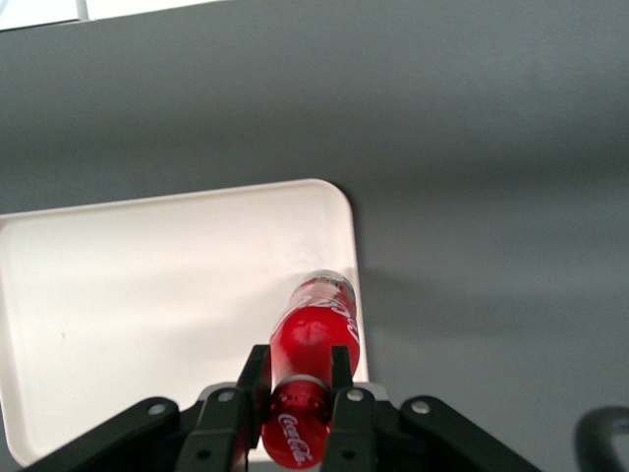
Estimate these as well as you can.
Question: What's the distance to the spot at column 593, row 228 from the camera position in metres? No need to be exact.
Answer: about 0.34 m

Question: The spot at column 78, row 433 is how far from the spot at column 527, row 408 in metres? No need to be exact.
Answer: about 0.46 m

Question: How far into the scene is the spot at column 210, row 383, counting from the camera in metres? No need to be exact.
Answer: about 0.38 m

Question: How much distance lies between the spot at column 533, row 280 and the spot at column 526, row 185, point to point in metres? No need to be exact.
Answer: about 0.09 m

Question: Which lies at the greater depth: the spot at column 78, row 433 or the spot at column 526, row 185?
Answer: the spot at column 78, row 433

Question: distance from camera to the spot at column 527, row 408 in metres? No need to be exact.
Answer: about 0.36 m

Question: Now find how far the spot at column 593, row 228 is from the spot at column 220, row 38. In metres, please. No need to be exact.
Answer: about 0.39 m

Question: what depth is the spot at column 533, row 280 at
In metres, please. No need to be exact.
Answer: about 0.35 m

